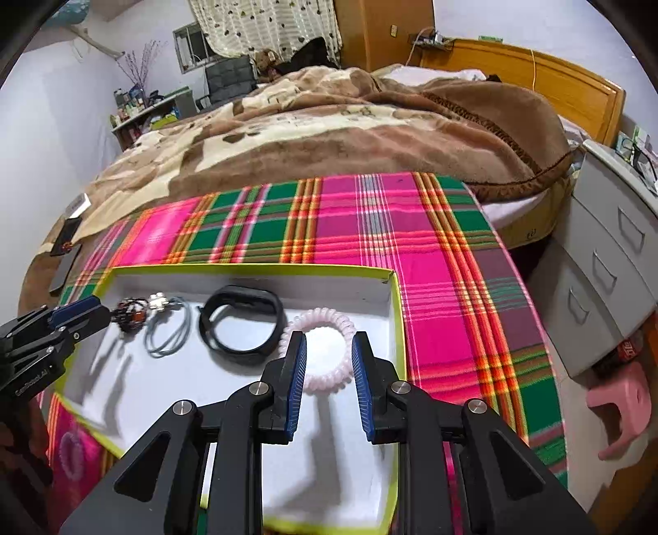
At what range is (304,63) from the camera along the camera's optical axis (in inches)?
63.74

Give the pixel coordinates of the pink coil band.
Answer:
(319, 350)

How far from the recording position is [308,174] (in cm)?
44.9

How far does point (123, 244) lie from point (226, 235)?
0.196m

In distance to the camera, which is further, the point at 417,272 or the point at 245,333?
the point at 417,272

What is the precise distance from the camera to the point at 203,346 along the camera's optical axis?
167mm

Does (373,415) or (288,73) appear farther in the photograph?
(288,73)

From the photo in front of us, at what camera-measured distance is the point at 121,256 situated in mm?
265

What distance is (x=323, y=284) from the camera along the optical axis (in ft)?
0.558

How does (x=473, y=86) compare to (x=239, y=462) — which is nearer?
(x=239, y=462)

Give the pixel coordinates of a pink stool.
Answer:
(624,410)

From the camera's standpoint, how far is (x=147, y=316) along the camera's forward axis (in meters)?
0.191

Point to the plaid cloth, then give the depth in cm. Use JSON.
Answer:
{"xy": [452, 288], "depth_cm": 17.9}

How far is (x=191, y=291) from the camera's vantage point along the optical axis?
0.642 feet

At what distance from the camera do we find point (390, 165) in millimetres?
418

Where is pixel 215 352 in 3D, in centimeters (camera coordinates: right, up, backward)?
(-7.9, -5.4, -16.1)

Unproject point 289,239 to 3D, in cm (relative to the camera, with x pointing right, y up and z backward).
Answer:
(-3.6, 3.5, -23.6)

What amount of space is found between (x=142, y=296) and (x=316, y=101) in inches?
35.32

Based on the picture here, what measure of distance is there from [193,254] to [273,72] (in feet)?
7.386

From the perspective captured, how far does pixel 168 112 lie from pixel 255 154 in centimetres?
201.3
